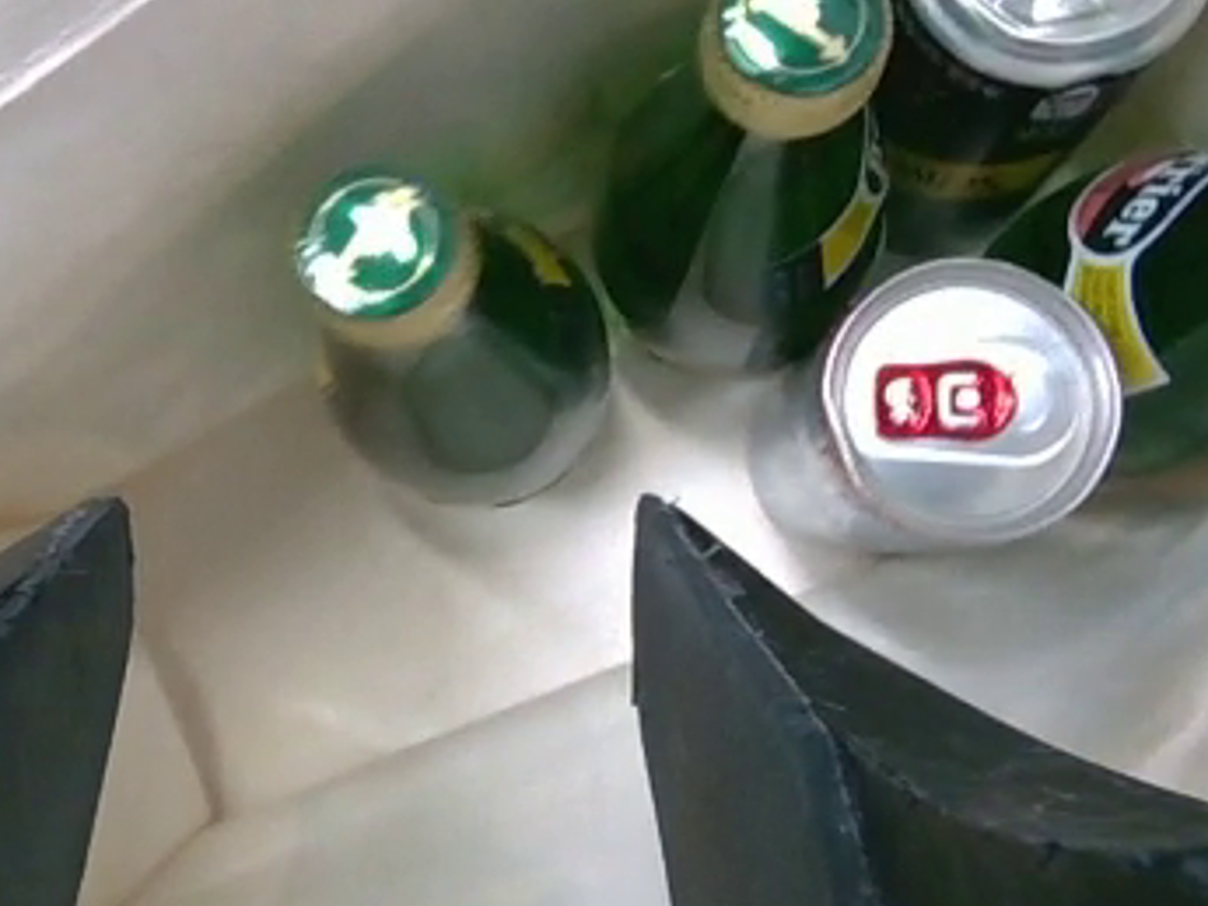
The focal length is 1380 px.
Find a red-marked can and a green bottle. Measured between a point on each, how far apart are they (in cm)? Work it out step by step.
Red-marked can: at (950, 421), depth: about 24.6 cm
Green bottle: at (740, 229), depth: about 26.6 cm
Gap across the image: about 4.9 cm
Depth gap = 26.6 - 24.6 = 2.0 cm
Total distance = sqrt(gap across the image^2 + depth gap^2) = sqrt(4.9^2 + 2.0^2) = 5.3 cm
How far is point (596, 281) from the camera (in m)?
0.374
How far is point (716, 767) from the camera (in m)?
0.103
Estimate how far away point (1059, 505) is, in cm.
24.1
